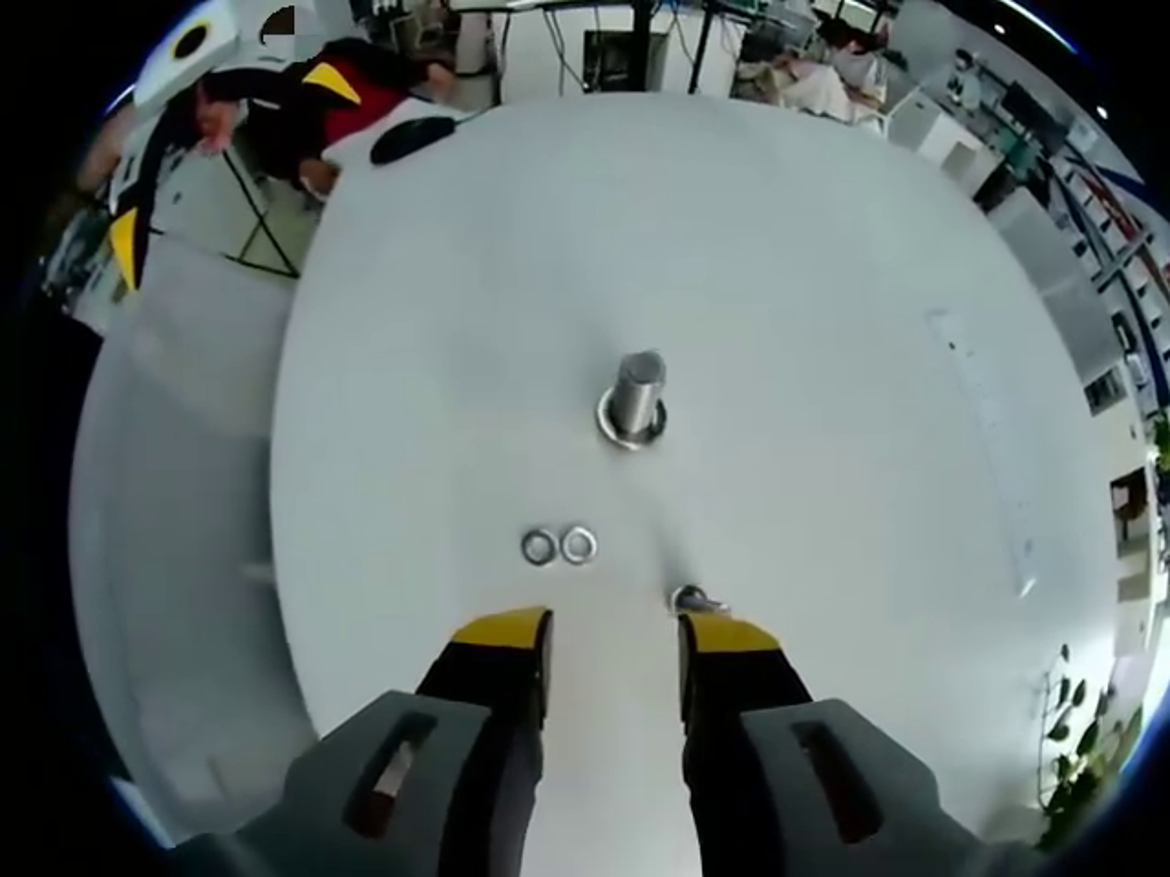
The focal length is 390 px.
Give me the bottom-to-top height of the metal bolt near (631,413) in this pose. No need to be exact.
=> 7 cm
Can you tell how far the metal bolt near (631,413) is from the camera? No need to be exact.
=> 17 cm
